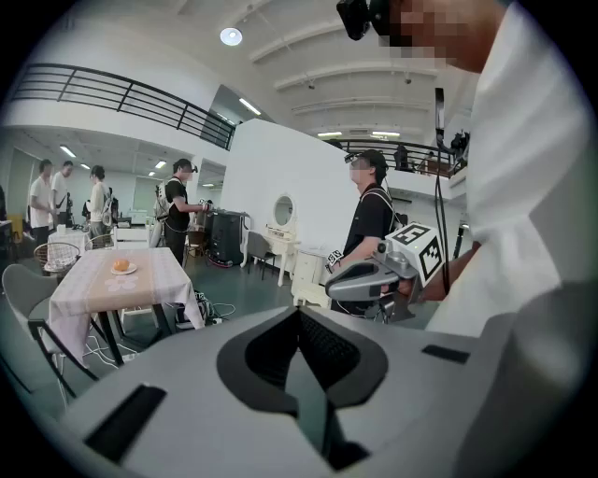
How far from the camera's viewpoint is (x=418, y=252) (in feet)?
0.510

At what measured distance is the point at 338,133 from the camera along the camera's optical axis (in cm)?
556.8

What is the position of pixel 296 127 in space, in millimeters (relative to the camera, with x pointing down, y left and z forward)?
(-5391, 87, 5803)

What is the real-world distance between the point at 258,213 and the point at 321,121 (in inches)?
236.27

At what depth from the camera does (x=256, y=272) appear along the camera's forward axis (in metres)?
2.601

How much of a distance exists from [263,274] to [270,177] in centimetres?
200.0

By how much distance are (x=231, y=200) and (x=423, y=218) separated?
4.849 metres

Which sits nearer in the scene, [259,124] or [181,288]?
[181,288]

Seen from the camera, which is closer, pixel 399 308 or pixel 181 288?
pixel 399 308

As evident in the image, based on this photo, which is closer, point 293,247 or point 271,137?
point 293,247

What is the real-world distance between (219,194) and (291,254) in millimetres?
6211

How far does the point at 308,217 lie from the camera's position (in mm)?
2546

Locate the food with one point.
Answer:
(120,266)

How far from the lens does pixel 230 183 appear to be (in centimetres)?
345.2

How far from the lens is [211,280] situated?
1933mm

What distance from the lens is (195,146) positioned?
2.655 meters

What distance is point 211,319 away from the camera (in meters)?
1.161

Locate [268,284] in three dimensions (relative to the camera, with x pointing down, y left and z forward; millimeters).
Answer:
(763, 492, 2233)
